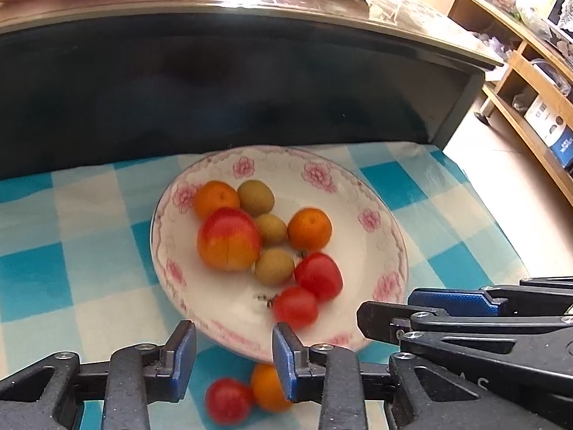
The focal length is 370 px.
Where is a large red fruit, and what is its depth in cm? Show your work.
Location: (227, 239)
Edge pixels: (197, 239), (261, 239)
Size in the image = 261 - 197 = 64 px
True size ~ 4.1 cm
Distance from the camera = focal length * true size / size in the image = 370 * 4.1 / 64 = 23.7 cm
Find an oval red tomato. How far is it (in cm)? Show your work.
Location: (316, 273)
Edge pixels: (303, 259), (338, 294)
Size in the image = sqrt((338 - 303)**2 + (294 - 259)**2) = 49 px
True size ~ 3.3 cm
Distance from the camera = focal length * true size / size in the image = 370 * 3.3 / 49 = 24.9 cm
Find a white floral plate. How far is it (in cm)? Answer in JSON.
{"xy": [368, 251], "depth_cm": 27.4}
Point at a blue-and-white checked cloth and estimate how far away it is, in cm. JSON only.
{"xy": [1, 276], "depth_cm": 23.2}
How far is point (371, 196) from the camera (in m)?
0.284
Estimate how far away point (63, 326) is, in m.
0.222
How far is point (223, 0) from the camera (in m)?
0.206
